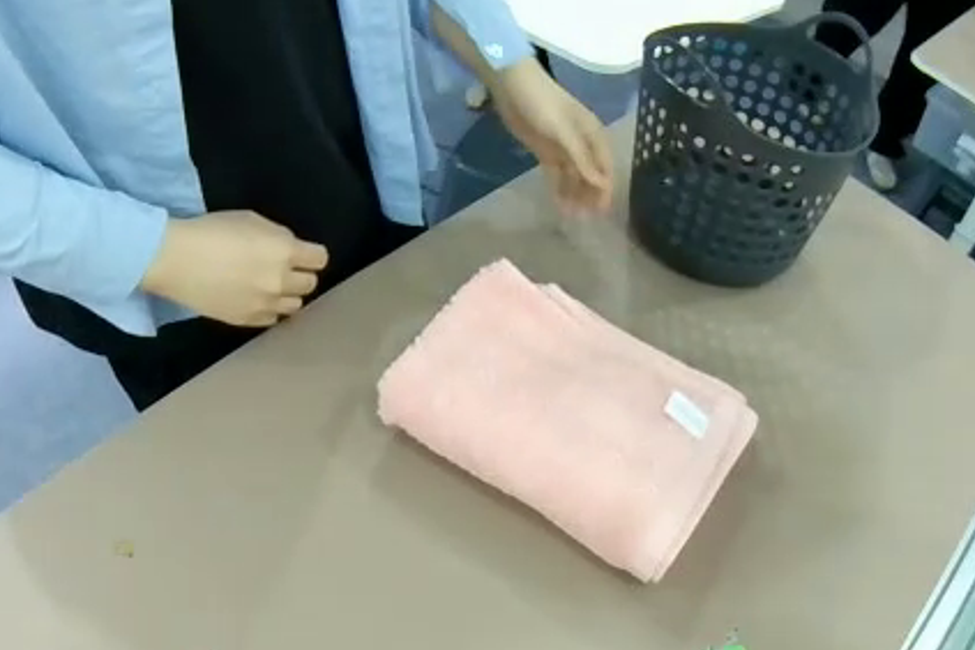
Input: I'm about to grab the towel at pixel (607, 434). How wide is it?
Output: 10.2 in wide.
Input: What distance separates the basket from the camera?
Output: Around 27.5 in.
